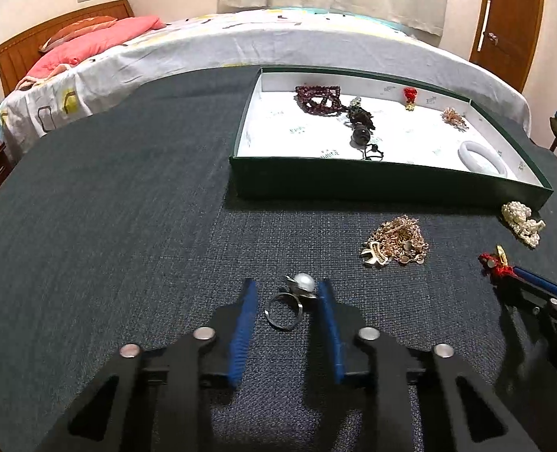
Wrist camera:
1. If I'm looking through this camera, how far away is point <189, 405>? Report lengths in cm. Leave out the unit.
4.8
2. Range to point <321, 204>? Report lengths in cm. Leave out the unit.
16.6
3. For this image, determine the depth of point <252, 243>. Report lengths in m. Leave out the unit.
0.147
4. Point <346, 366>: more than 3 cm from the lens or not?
yep
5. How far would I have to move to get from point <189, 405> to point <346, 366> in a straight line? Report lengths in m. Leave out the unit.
0.046
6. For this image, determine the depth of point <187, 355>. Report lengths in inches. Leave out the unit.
2.6
